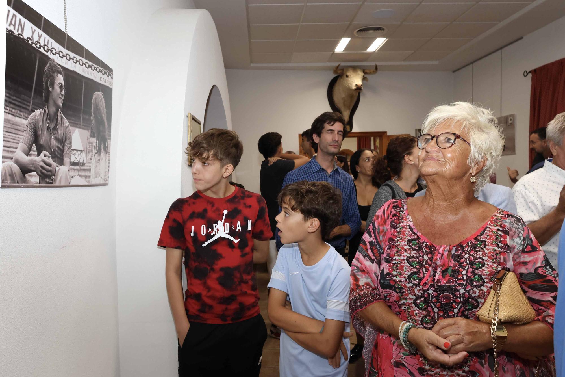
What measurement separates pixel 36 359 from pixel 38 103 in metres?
0.79

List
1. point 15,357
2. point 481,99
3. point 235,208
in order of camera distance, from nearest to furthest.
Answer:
point 15,357, point 235,208, point 481,99

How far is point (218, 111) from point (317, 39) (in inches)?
97.5

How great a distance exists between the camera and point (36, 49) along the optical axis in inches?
44.6

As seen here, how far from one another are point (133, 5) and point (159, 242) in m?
1.28

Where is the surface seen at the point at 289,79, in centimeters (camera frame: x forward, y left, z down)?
(692, -13, -198)

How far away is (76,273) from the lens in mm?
1459

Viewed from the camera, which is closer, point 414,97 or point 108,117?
point 108,117

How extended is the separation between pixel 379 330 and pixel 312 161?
4.99 ft

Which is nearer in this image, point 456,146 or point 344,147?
point 456,146

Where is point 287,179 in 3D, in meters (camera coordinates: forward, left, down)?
(2.61, -0.03, -0.06)

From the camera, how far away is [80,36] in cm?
144

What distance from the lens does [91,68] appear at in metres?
1.53

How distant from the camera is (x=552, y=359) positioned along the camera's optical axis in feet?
3.86

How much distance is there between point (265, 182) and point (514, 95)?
4321mm

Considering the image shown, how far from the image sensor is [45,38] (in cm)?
118

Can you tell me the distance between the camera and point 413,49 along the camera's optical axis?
5.93 meters

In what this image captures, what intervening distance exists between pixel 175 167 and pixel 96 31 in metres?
0.74

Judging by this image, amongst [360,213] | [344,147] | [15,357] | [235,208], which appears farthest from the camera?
[344,147]

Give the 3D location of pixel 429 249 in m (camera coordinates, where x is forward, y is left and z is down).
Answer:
(1.16, -0.45, 0.19)

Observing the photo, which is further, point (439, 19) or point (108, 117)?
point (439, 19)

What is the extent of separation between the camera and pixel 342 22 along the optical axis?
188 inches

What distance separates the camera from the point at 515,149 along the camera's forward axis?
221 inches
